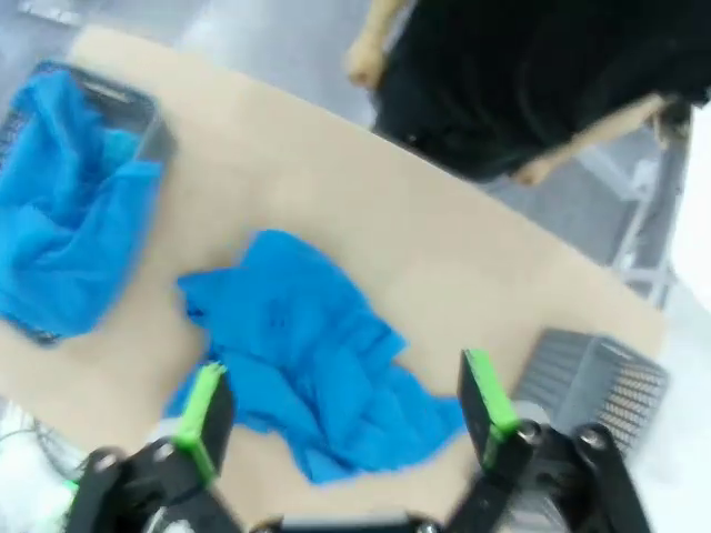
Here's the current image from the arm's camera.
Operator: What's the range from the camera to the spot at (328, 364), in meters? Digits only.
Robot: 0.433
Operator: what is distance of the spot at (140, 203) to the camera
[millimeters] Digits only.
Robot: 378
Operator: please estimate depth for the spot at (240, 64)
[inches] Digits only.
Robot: 50.9
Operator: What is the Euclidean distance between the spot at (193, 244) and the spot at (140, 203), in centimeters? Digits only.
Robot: 12.0
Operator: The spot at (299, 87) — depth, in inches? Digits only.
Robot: 52.4
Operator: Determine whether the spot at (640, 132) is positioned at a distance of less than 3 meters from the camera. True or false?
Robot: true
